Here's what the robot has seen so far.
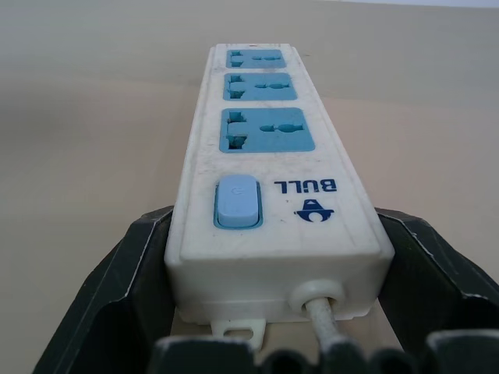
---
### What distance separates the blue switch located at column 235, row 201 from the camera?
7.9 cm

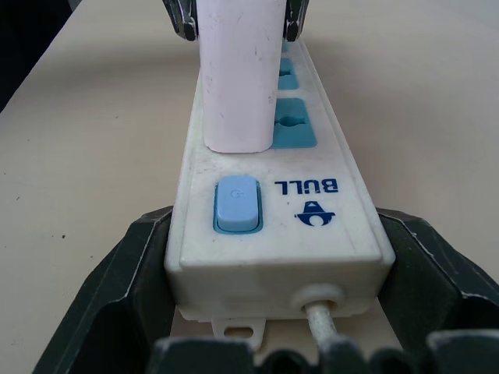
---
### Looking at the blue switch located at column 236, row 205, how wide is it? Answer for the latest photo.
1.2 cm

